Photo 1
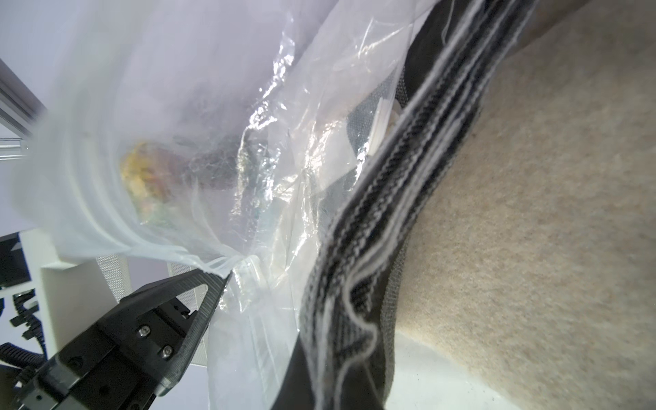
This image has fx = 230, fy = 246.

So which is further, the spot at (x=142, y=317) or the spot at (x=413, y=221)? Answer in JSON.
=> {"value": "spot at (x=142, y=317)"}
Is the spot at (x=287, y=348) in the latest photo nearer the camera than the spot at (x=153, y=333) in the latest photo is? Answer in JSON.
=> {"value": false}
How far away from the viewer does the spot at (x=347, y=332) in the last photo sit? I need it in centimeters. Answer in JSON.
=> {"value_cm": 6.8}
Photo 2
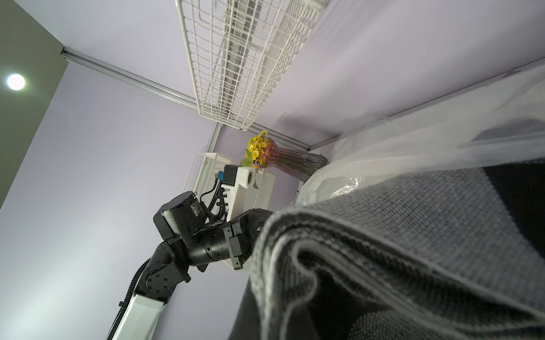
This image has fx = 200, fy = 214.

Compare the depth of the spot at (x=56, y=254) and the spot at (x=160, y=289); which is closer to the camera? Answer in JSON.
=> {"value": "spot at (x=160, y=289)"}
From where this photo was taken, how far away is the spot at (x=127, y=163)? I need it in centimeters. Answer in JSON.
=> {"value_cm": 71.0}
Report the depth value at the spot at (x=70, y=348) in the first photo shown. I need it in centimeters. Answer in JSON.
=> {"value_cm": 14.5}
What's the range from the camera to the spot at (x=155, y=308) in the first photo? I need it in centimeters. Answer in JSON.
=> {"value_cm": 18.3}
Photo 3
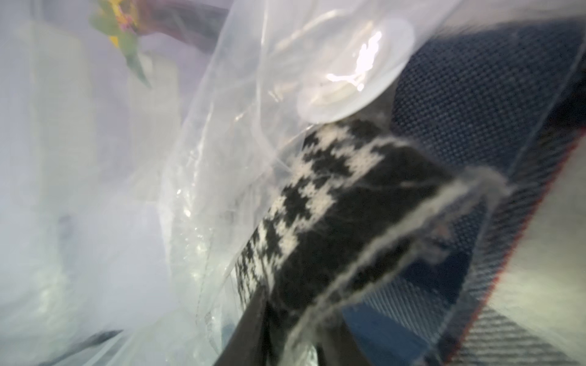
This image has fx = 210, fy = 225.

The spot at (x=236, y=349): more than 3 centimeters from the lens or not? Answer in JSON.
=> {"value": true}
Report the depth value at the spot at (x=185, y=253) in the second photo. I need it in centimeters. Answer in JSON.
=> {"value_cm": 36.6}
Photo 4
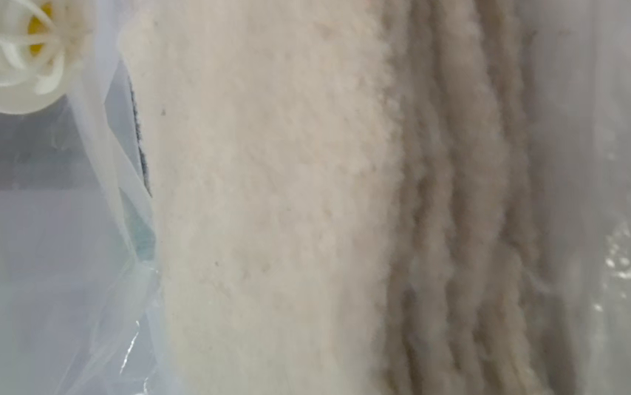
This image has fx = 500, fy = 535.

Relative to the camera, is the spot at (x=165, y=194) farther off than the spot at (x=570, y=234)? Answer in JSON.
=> {"value": true}
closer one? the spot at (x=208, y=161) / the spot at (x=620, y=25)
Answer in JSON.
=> {"value": "spot at (x=620, y=25)"}
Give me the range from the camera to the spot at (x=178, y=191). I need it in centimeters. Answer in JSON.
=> {"value_cm": 21.0}
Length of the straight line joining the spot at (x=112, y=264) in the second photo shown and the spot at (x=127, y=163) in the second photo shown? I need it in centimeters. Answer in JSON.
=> {"value_cm": 32.2}
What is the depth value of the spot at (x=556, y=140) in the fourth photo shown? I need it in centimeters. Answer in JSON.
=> {"value_cm": 8.9}
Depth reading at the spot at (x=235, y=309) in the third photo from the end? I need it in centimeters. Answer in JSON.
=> {"value_cm": 76.6}
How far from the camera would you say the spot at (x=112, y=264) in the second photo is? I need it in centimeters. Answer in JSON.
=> {"value_cm": 68.7}
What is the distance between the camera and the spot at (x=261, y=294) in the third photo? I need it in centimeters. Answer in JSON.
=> {"value_cm": 8.5}
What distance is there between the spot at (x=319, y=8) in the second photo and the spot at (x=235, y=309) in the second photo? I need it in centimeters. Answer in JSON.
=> {"value_cm": 88.3}
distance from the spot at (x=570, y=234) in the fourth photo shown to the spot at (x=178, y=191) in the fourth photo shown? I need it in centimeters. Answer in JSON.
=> {"value_cm": 15.6}
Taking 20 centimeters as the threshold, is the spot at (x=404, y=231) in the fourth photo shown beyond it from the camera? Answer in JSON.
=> {"value": false}
